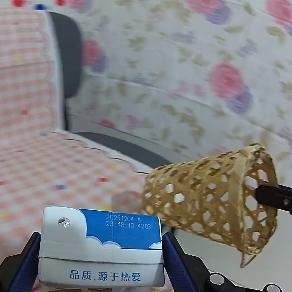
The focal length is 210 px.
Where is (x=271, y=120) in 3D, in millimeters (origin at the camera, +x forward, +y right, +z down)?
(551, 377, -92)

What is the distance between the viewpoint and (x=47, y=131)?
1.674 ft

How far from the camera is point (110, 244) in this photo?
0.091 m

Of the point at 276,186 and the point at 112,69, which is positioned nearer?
the point at 276,186

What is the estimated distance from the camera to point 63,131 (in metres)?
0.535

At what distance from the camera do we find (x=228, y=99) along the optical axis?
1.954ft

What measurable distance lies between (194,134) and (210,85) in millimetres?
166

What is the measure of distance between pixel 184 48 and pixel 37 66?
1.390 feet

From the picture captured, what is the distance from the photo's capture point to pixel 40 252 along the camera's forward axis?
0.249 ft

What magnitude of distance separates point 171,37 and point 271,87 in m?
0.330

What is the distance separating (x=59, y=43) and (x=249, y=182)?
1.720ft

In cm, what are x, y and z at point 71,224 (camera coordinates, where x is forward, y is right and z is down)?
(8.9, -3.4, 3.6)

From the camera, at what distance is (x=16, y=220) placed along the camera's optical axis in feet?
0.675

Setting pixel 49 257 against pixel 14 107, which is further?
pixel 14 107

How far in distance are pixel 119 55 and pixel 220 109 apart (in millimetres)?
379

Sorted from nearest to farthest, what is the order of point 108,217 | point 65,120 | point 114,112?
point 108,217
point 65,120
point 114,112

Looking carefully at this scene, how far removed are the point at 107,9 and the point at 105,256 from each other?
0.807 m

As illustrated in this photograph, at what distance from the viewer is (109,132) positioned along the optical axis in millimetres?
797

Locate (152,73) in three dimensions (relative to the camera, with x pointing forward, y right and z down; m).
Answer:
(0.671, 0.028, -0.238)

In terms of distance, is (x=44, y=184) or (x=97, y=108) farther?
(x=97, y=108)

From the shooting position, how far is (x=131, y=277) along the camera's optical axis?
0.288ft

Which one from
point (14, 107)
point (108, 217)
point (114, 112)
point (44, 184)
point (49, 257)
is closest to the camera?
point (49, 257)

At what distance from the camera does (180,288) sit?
7.4cm
